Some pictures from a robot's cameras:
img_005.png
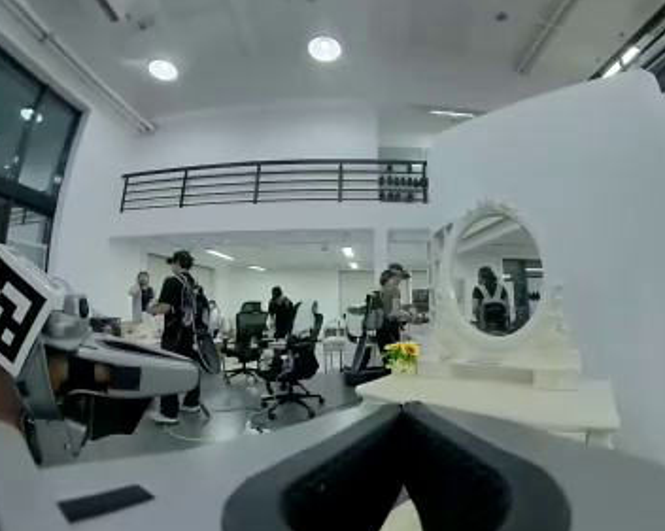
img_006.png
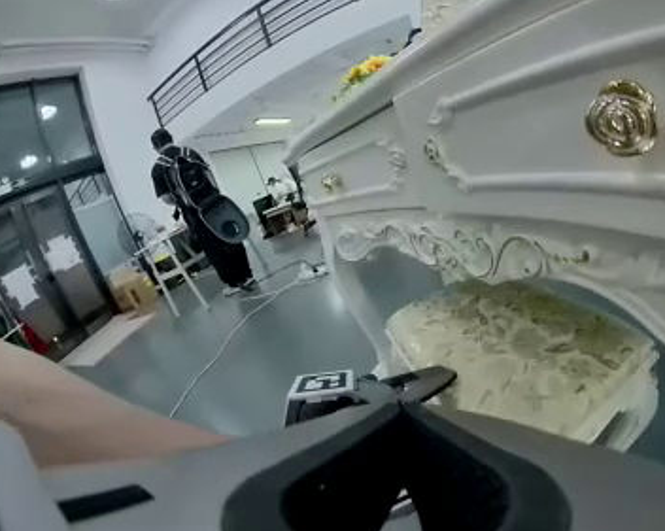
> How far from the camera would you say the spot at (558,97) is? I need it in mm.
107
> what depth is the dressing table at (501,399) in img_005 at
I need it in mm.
822
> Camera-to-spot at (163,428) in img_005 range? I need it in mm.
2373
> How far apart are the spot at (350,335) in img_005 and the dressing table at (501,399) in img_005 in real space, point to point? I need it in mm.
2828
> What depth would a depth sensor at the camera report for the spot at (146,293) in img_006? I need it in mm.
4526
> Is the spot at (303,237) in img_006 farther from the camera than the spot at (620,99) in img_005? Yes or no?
Yes
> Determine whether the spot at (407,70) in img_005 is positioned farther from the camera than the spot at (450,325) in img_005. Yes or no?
Yes
